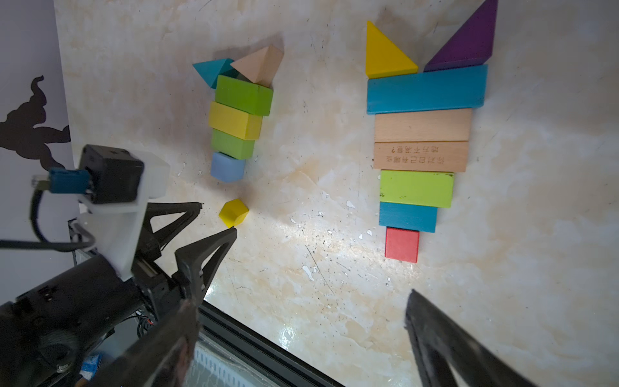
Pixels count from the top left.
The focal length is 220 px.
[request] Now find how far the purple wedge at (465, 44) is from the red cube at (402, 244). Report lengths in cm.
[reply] About 16.3 cm.
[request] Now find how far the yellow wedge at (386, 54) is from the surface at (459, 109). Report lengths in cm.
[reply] About 7.5 cm.
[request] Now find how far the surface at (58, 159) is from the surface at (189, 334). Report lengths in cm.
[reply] About 71.0 cm.
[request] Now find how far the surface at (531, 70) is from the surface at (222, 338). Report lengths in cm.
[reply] About 51.3 cm.
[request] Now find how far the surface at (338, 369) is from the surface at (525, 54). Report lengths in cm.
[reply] About 37.0 cm.
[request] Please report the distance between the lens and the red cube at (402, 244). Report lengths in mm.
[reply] About 216 mm from the camera.
